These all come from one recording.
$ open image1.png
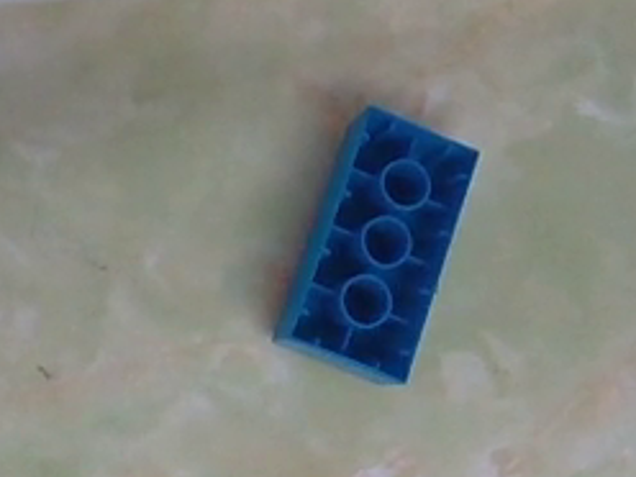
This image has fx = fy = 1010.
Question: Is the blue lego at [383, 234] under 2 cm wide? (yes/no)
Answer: no

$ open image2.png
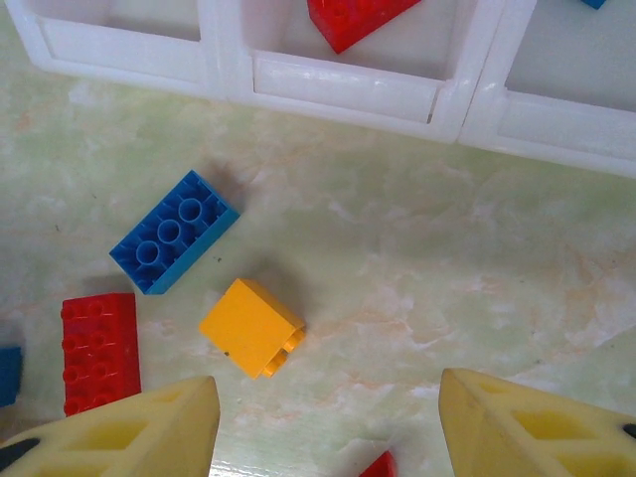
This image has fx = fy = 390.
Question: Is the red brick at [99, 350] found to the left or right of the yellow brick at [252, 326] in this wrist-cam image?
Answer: left

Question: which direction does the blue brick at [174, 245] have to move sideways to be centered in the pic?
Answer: right

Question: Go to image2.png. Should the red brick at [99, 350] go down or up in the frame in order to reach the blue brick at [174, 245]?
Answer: up

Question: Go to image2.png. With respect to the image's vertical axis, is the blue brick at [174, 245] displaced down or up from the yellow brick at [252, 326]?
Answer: up

